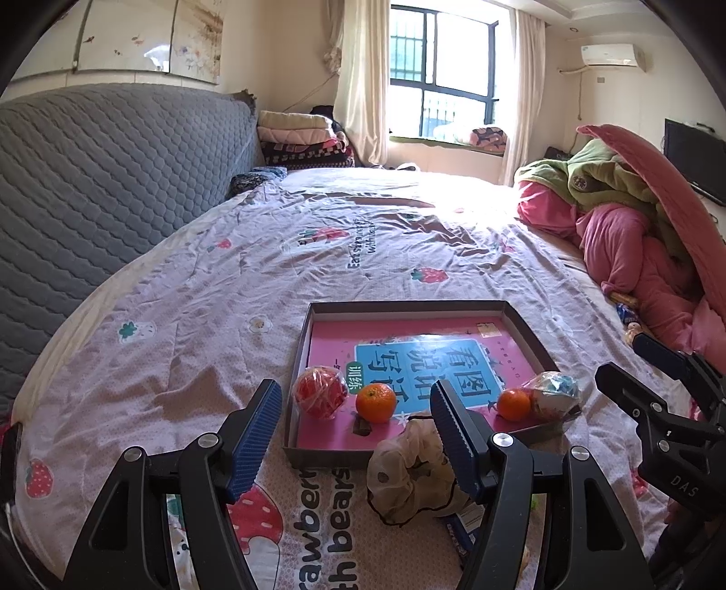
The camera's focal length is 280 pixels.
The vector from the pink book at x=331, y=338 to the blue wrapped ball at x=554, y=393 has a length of 27.5 cm.
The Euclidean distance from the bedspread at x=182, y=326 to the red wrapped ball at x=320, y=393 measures 27.4 cm.
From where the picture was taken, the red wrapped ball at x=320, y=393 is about 22.4 cm away.
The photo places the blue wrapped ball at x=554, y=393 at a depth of 20.9 cm.
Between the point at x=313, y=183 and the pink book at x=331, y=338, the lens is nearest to the pink book at x=331, y=338.
